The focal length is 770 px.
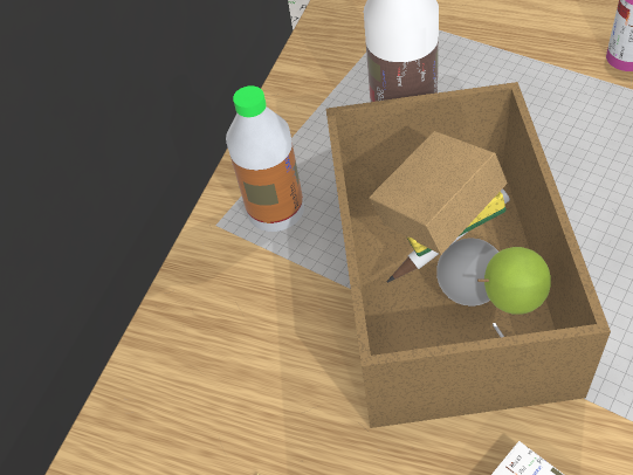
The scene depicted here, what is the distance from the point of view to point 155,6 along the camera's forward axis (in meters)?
0.959

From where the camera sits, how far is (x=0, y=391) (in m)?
0.830

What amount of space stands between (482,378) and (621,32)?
509 millimetres

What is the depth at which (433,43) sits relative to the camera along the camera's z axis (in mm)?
783

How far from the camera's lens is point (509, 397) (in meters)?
0.683

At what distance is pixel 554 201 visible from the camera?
690mm

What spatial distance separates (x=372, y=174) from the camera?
34.26 inches

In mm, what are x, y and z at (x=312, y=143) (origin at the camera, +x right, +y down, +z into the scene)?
(-4, -114, 936)

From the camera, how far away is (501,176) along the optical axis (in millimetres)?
699

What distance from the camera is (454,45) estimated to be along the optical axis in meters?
1.017

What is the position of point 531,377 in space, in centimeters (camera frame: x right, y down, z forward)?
(18.5, 12.0, 65.6)

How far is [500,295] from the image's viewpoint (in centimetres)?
68.0

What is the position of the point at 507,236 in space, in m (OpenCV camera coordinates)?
(0.203, -0.001, 0.816)
